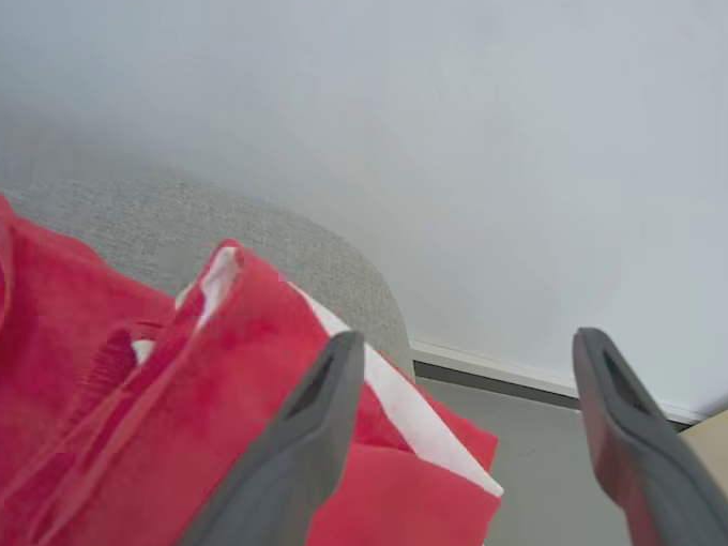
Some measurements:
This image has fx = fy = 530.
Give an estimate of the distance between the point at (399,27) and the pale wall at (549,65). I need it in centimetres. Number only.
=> 12.3
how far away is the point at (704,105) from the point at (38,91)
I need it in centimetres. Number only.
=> 51.4
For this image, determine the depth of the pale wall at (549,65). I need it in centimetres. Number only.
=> 40.0
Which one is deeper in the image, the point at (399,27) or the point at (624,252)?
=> point at (624,252)
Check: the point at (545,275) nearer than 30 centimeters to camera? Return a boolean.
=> false
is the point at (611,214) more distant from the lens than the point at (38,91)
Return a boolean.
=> true
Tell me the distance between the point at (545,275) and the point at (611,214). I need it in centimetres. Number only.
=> 11.2
